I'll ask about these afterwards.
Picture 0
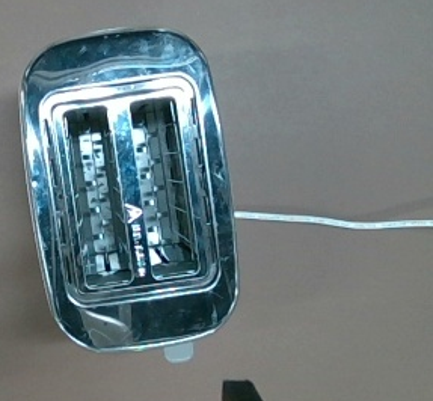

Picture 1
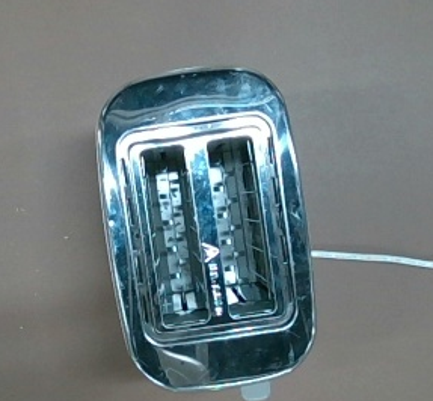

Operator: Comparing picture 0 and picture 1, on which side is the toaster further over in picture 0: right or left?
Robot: left
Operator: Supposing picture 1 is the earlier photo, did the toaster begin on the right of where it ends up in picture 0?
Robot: yes
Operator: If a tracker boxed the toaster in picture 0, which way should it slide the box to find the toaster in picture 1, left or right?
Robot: right
